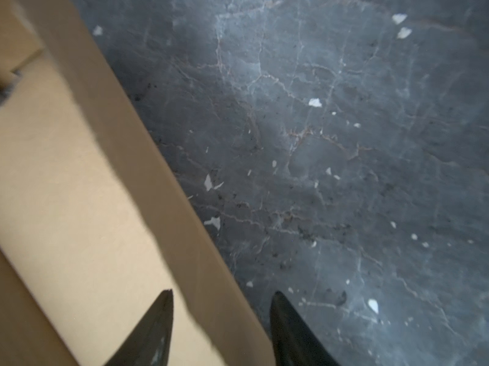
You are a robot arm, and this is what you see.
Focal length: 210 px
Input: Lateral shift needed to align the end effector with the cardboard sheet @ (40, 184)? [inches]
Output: left 4.8 in
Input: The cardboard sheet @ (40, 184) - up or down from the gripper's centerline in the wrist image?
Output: up
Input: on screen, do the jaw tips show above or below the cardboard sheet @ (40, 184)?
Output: below
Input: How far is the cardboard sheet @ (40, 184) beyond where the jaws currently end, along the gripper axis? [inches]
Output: around 2.5 in
